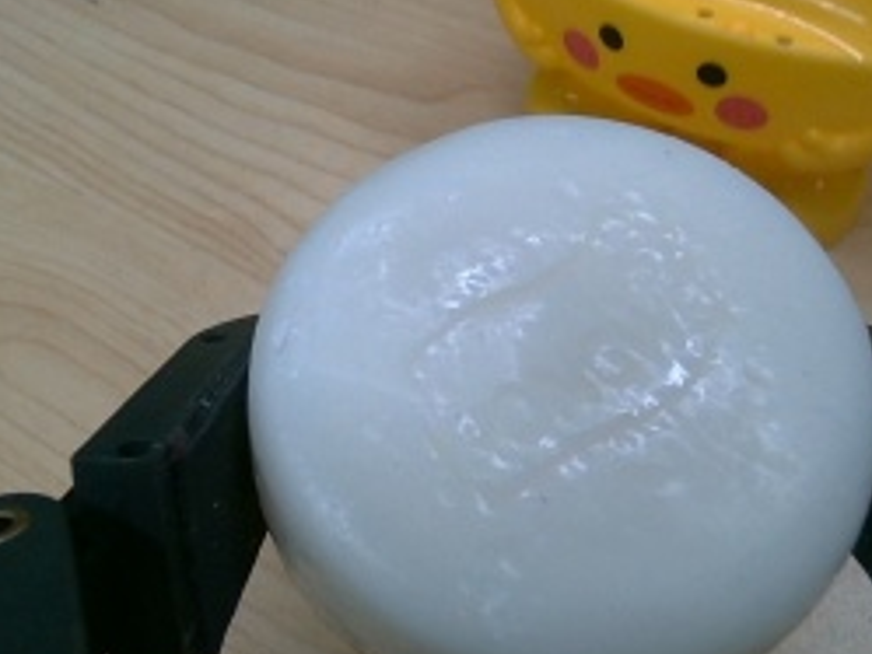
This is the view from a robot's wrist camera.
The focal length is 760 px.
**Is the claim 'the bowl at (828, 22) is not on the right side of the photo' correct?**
no

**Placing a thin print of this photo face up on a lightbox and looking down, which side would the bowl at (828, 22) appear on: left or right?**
right

